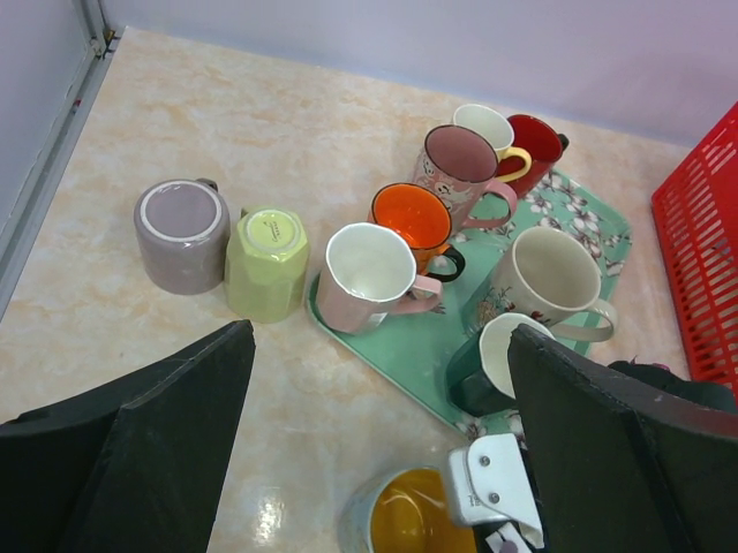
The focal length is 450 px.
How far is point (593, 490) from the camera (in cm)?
8.7
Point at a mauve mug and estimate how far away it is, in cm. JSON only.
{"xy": [181, 236], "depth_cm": 40.2}
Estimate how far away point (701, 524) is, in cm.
6.1
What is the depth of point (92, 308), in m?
0.435
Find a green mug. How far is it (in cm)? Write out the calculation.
Location: (268, 263)
Endpoints: (226, 260), (306, 271)
Size in pixels = √((306 − 226)² + (271 − 260)²) = 81 px
Actual size ≈ 7.3 cm
Depth = focal length × actual size / size in pixels = 450 × 7.3 / 81 = 40.6 cm
